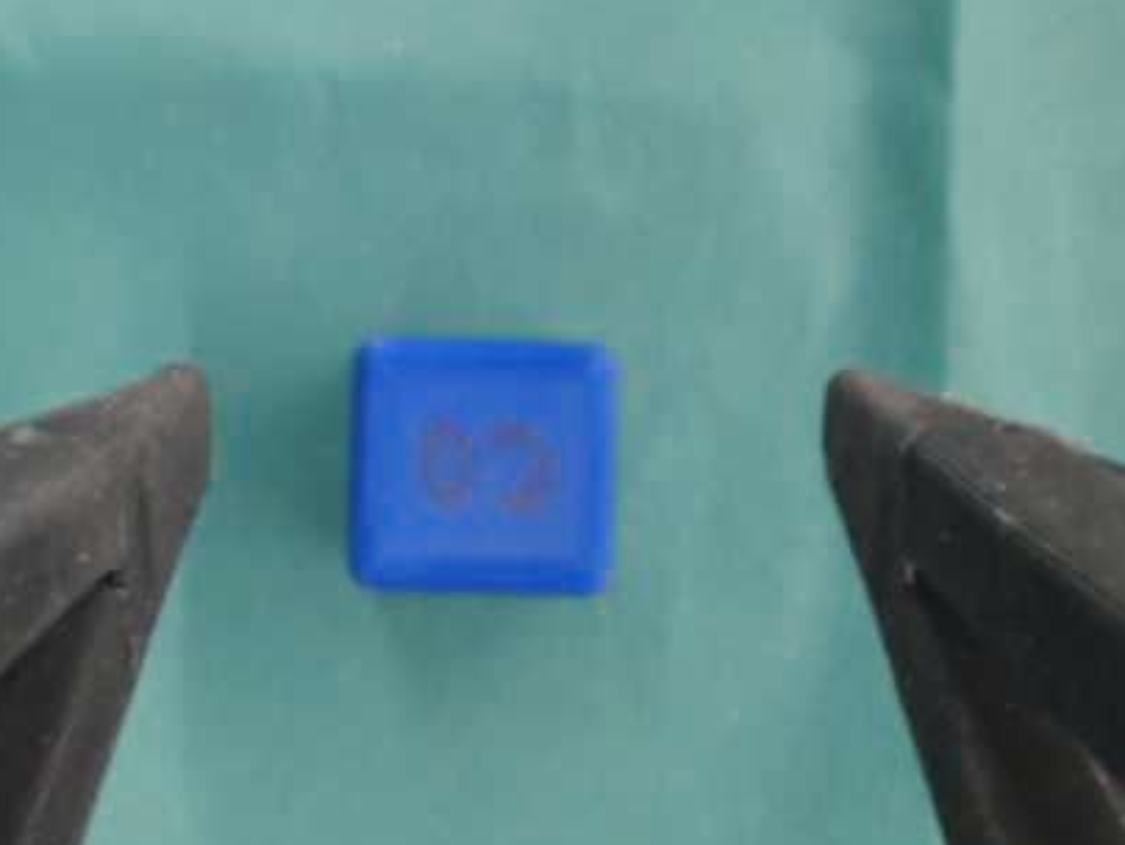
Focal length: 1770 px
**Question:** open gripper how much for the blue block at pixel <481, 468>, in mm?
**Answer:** It's about 39 mm across.

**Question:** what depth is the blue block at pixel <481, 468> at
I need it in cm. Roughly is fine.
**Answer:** Depth: 26 cm.

